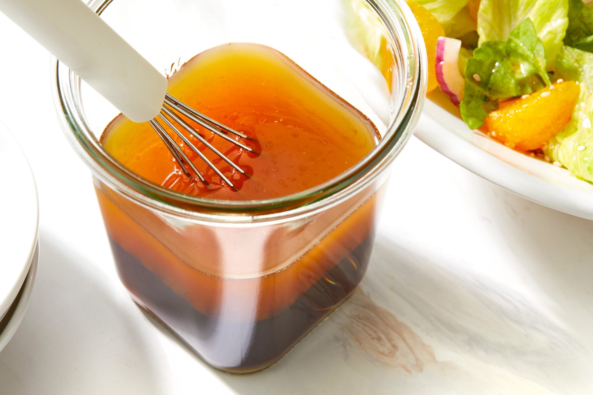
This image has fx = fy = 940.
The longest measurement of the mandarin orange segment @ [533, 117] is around 3.4 cm.
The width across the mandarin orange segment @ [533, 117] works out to 1.8 cm.
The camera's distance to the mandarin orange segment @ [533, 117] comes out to 32.9 cm.
